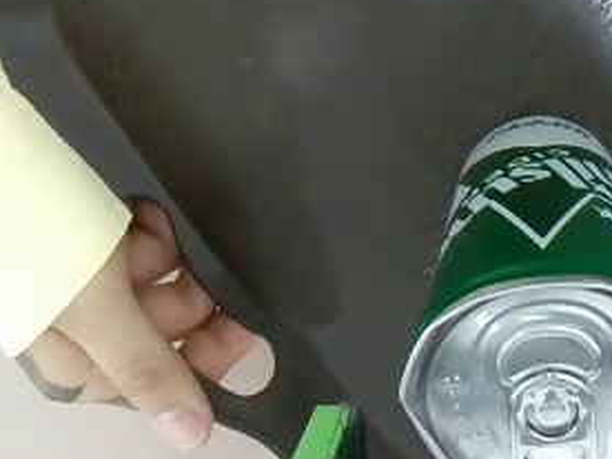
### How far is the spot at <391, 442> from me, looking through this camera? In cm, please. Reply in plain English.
Seen from the camera, the spot at <391, 442> lies at a depth of 32.6 cm.

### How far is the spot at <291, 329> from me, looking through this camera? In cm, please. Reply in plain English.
Seen from the camera, the spot at <291, 329> lies at a depth of 31.3 cm.

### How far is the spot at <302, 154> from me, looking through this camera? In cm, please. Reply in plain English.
Seen from the camera, the spot at <302, 154> lies at a depth of 25.4 cm.

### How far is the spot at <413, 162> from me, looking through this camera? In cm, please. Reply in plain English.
Seen from the camera, the spot at <413, 162> lies at a depth of 24.4 cm.

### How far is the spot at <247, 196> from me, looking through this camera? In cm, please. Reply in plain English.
Seen from the camera, the spot at <247, 196> lies at a depth of 29.0 cm.

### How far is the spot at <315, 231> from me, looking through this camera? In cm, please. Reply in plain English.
Seen from the camera, the spot at <315, 231> lies at a depth of 29.0 cm.

